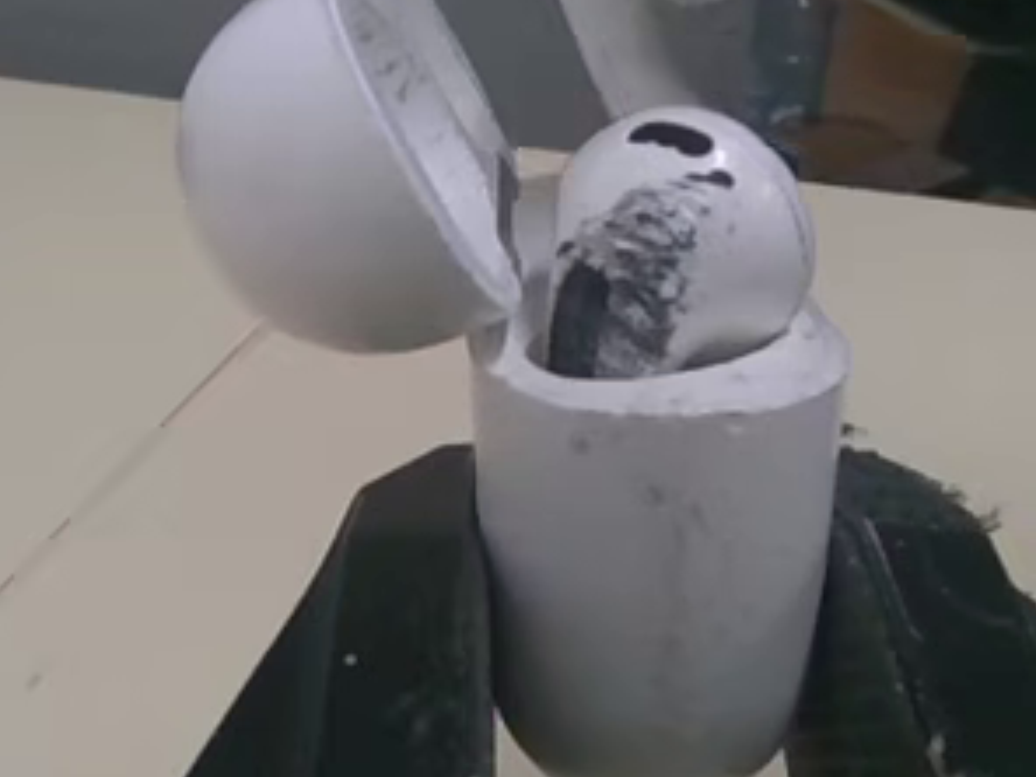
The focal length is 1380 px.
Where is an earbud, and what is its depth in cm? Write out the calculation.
Position in the image: (684, 229)
Edges: (558, 238), (813, 256)
Span in the image = √((813 − 558)² + (256 − 238)²) = 256 px
Physical span ≈ 1.4 cm
Distance from the camera = focal length × physical span / span in the image = 1380 × 1.4 / 256 = 7.5 cm
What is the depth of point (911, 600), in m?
0.07
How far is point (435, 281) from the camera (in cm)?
7.0
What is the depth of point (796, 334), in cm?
7.4
